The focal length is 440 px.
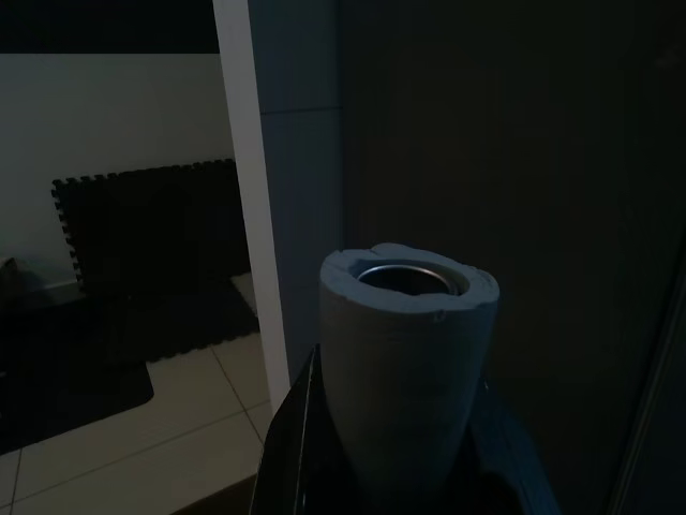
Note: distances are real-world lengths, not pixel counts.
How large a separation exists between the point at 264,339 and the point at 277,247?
0.283 metres

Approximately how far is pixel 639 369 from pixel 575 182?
0.170 meters

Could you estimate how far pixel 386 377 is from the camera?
6.0cm

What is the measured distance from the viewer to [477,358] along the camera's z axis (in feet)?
0.206

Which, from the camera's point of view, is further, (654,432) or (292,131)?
(292,131)

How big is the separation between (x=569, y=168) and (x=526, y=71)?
0.316ft

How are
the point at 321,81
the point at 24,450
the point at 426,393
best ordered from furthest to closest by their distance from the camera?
1. the point at 24,450
2. the point at 321,81
3. the point at 426,393

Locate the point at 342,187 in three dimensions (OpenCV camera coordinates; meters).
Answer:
(-0.001, -0.103, 0.713)

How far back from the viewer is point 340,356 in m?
0.064

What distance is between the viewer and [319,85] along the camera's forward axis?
64.7 centimetres

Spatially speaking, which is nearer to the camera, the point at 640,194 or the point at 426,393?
the point at 426,393

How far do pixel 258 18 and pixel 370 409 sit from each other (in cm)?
63.1

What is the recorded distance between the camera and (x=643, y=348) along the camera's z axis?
36.7cm

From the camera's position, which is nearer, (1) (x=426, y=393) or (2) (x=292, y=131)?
(1) (x=426, y=393)

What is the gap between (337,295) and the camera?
6.2 centimetres

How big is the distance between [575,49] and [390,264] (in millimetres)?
367

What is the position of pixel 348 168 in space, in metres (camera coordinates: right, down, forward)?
(0.009, -0.128, 0.687)

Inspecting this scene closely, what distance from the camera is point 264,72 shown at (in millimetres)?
610

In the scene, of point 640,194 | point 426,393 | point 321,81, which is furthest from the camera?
point 321,81

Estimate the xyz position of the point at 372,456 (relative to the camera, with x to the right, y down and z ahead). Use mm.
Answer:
(4, 31, 65)

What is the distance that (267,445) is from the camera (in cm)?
6.8

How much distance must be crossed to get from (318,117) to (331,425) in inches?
25.13

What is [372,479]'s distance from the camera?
0.215 feet
